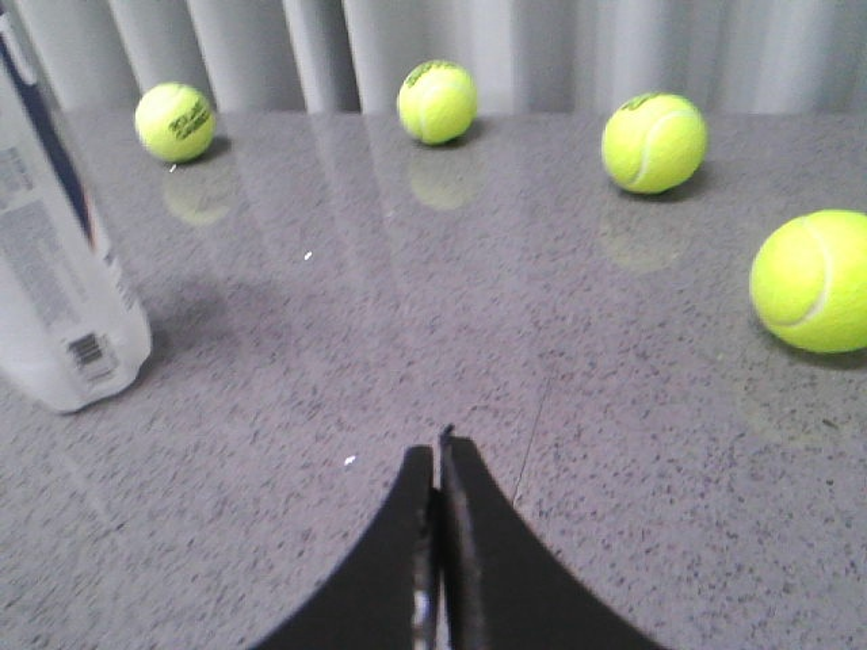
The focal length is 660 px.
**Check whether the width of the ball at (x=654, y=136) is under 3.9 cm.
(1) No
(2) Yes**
1

